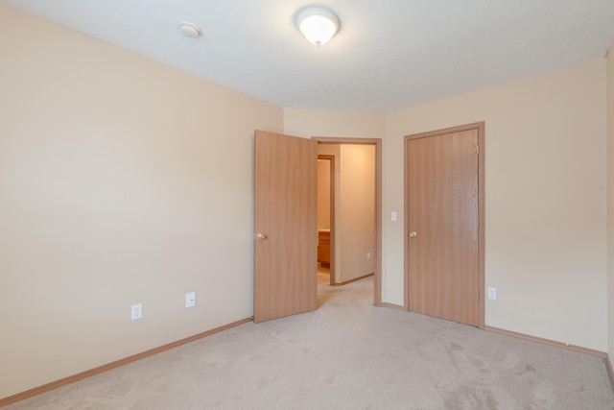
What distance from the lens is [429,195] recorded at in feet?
10.8

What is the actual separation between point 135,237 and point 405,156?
2856 millimetres

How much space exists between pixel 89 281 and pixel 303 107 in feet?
8.55

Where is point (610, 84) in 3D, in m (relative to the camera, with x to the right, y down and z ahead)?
(2.21, -0.87, 2.17)

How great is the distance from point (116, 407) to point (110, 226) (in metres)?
1.15

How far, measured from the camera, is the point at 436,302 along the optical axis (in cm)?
323

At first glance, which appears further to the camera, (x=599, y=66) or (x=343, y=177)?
(x=343, y=177)

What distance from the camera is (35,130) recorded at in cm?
185

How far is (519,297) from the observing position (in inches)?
107

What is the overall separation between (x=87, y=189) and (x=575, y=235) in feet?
12.3

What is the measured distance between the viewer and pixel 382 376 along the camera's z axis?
2.07m

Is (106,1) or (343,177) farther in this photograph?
(343,177)

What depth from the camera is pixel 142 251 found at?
91.8 inches

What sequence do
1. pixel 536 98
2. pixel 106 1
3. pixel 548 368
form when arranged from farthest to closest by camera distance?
pixel 536 98 → pixel 548 368 → pixel 106 1

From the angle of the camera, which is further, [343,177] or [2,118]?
[343,177]

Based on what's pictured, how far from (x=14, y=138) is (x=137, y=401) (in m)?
1.74

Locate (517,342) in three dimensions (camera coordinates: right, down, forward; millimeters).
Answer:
(1841, 1199, 2607)

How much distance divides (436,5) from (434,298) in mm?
2735

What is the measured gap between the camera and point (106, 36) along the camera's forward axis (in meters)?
2.08

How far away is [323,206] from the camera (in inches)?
241

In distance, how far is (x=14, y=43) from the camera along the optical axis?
178 cm

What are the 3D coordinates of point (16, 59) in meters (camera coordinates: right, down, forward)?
(-1.74, -0.87, 1.79)

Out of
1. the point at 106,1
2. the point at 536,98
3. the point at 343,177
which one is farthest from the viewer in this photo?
the point at 343,177
